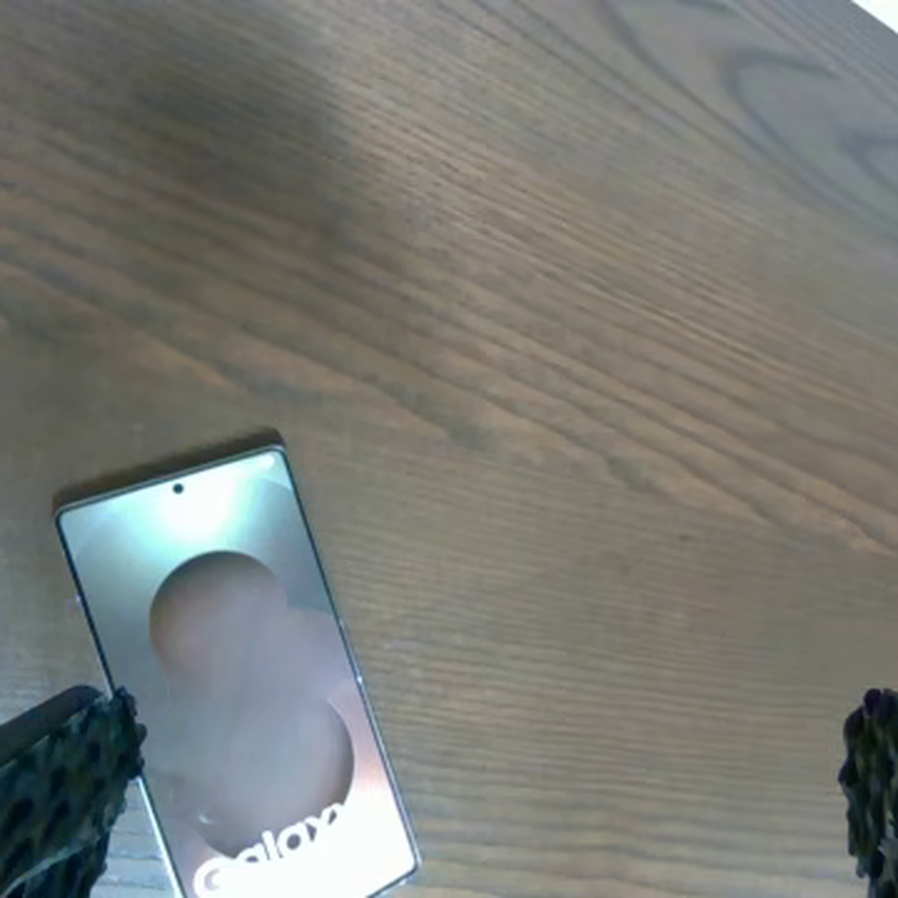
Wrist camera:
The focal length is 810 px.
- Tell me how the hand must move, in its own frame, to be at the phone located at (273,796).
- Left by 7.4 centimeters / down by 15.4 centimeters / forward by 12.3 centimeters
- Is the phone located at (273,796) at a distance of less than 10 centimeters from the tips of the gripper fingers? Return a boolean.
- False
